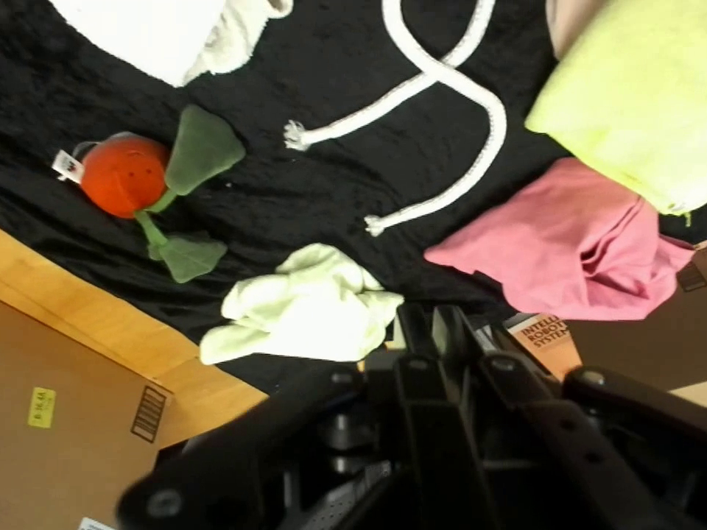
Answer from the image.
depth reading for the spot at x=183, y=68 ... 44 cm
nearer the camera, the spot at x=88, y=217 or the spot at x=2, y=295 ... The spot at x=88, y=217
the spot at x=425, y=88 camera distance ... 48 cm
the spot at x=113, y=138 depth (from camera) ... 49 cm
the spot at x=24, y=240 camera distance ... 60 cm
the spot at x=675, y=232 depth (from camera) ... 59 cm
